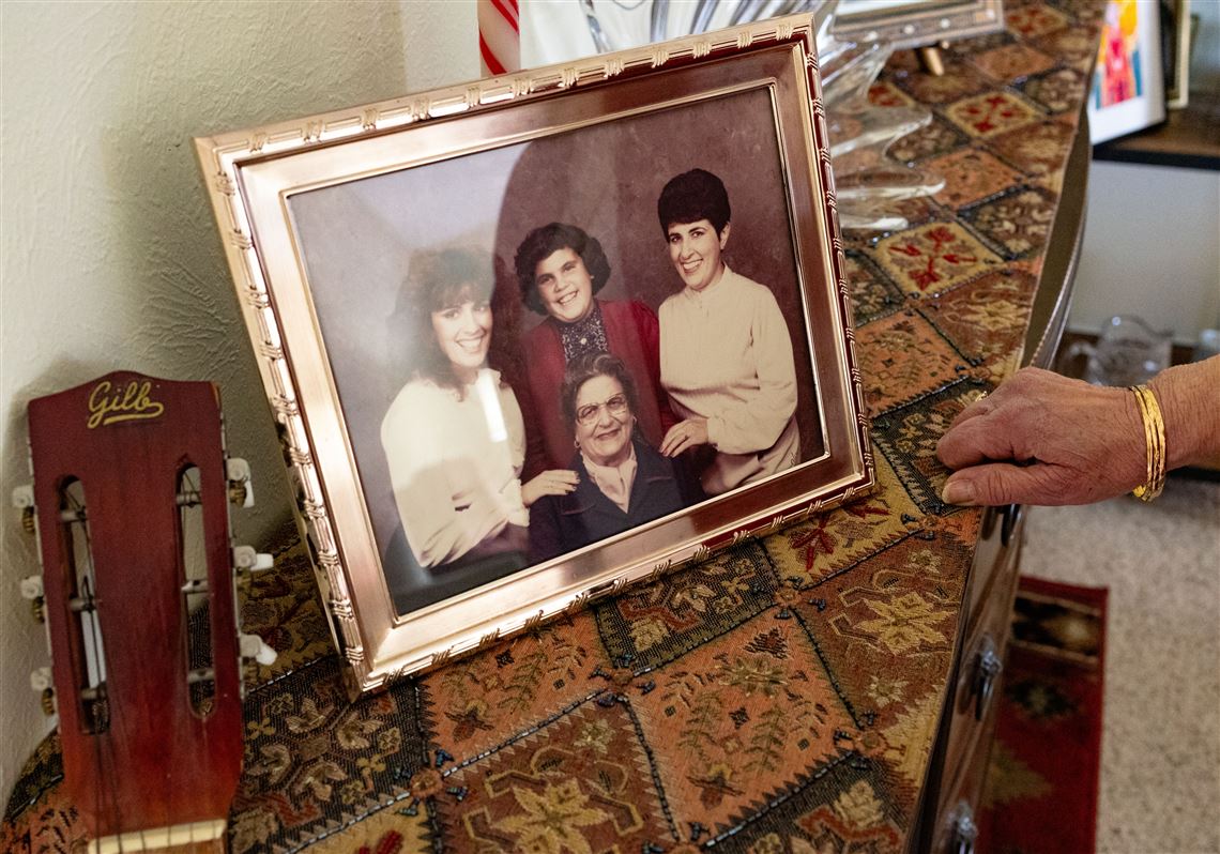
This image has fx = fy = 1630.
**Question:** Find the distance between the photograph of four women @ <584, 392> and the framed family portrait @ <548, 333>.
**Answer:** Roughly 3.6 centimeters in a straight line.

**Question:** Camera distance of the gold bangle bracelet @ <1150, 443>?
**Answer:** It's 90.7 centimeters away.

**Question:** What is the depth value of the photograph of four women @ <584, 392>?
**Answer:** Maybe 81.9 centimeters.

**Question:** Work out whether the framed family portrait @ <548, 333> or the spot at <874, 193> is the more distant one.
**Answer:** That would be the spot at <874, 193>.

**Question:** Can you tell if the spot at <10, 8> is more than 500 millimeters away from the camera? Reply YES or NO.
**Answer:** YES

